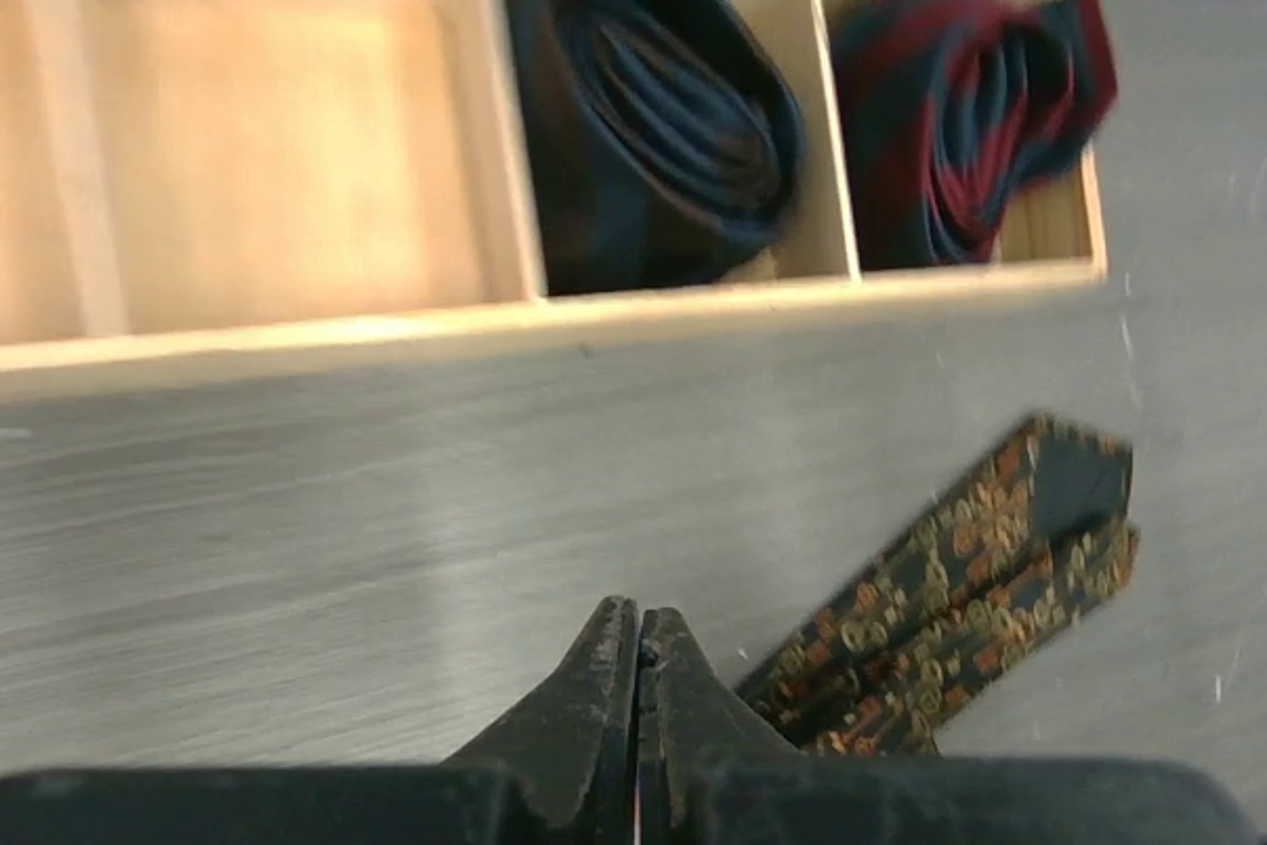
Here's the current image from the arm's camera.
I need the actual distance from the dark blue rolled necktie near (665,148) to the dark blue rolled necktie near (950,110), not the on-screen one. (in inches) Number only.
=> 4.0
